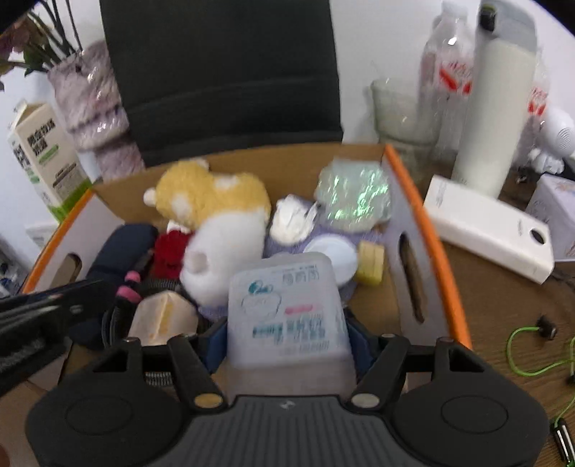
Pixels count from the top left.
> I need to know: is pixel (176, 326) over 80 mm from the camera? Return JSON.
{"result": true}
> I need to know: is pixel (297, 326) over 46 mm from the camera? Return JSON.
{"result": true}
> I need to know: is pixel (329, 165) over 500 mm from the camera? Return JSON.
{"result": false}
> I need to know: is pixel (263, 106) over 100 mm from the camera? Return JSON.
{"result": true}
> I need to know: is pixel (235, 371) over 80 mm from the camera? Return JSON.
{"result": true}
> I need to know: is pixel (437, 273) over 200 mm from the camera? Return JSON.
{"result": false}
